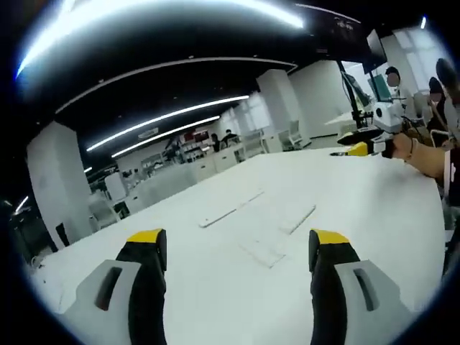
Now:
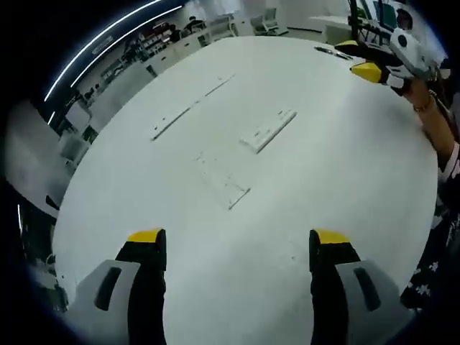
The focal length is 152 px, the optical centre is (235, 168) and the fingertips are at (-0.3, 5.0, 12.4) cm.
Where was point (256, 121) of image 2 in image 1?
[288, 213]
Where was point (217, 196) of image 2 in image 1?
[258, 261]
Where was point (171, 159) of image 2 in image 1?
[221, 241]
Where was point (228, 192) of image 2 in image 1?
[267, 257]
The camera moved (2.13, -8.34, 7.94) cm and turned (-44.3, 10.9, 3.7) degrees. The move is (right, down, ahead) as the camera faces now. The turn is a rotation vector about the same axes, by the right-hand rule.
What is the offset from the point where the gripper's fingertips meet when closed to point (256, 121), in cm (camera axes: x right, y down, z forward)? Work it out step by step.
In image 1: (288, 213)
Lens distortion: too large to triangulate
Estimated depth ≈ 24.8 cm
Right of the camera ≈ 3.6 cm
Down from the camera ≈ -8.1 cm
Offset = (right, down, depth) − fingertips = (3.6, -8.1, 24.8) − (-0.3, 5.0, 12.4) = (3.9, -13.1, 12.4) cm
Is that point where the fingertips would close? no
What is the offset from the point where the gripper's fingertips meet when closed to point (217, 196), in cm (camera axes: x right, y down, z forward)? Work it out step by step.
In image 1: (258, 261)
Lens distortion: too large to triangulate
Estimated depth ≈ 20.3 cm
Right of the camera = (x − centre x) × depth / focal length = (217 − 235) × 20.3 / 152 = -2.4 cm
Down from the camera = (y − centre y) × depth / focal length = (196 − 168) × 20.3 / 152 = 3.7 cm
Offset = (right, down, depth) − fingertips = (-2.4, 3.7, 20.3) − (-0.3, 5.0, 12.4) = (-2.1, -1.3, 7.9) cm
Is that point where the fingertips would close? no
